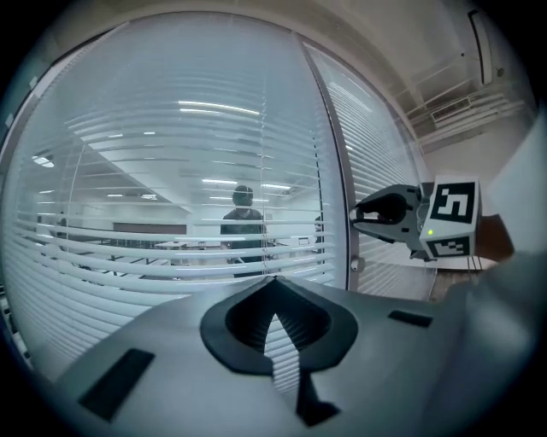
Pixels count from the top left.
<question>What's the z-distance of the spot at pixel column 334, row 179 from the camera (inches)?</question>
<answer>9.5 in</answer>
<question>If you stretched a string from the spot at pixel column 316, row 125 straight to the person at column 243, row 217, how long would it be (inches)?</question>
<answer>10.4 in</answer>
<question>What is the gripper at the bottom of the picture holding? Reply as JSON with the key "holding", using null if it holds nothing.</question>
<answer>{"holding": null}</answer>
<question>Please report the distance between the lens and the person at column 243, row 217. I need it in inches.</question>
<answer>7.0 in</answer>
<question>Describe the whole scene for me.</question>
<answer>A wide fisheye view looks toward a large glass partition with horizontal slatted blinds, with a figure visible in the middle of the glass and bright strip lights showing there too. Dark gripper jaws are at the bottom, and another dark gripper with a marker-covered block is on the right. The setting looks like an indoor office or lab.</answer>
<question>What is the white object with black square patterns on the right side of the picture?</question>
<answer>It is a white block with black-and-white fiducial markers on its faces, attached to a dark gripper.</answer>
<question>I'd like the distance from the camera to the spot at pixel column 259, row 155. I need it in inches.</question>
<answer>7.6 in</answer>
